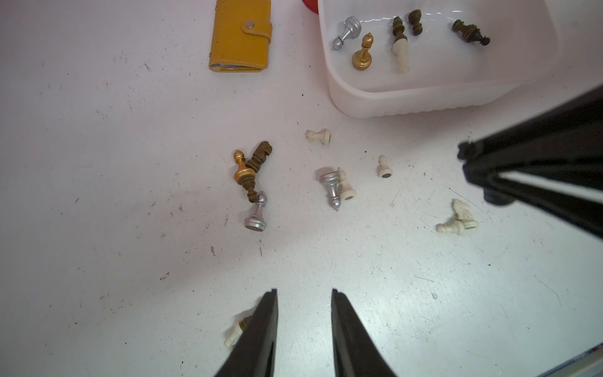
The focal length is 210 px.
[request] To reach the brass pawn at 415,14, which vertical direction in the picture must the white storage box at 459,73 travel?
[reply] up
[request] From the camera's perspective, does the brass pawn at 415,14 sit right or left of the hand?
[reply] right
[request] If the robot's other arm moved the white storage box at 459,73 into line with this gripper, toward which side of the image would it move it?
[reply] left
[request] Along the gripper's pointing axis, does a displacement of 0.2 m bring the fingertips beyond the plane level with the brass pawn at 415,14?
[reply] no
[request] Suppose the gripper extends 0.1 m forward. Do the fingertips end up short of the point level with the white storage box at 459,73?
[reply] yes
